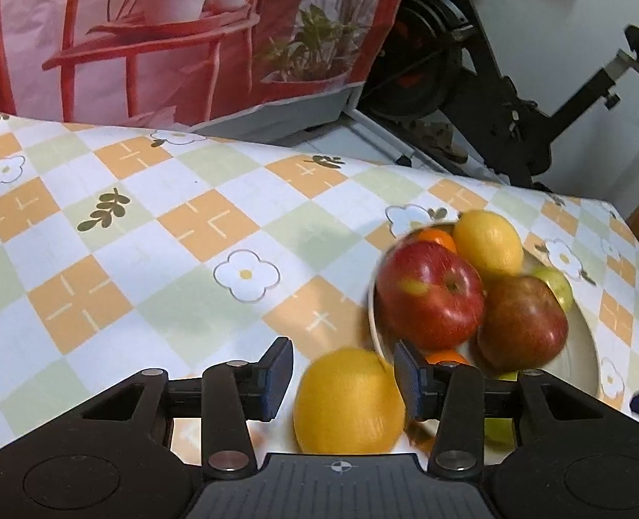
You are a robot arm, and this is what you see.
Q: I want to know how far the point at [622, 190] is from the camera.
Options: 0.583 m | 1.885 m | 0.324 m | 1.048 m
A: 1.048 m
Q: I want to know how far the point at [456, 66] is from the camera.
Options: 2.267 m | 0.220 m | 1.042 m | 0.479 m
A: 1.042 m
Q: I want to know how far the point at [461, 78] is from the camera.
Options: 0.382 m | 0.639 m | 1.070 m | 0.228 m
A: 1.070 m
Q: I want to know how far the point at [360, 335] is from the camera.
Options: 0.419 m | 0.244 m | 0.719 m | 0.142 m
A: 0.244 m
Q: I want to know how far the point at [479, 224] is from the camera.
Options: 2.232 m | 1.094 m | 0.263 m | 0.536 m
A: 0.263 m
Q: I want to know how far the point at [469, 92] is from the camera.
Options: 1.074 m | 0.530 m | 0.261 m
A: 1.074 m
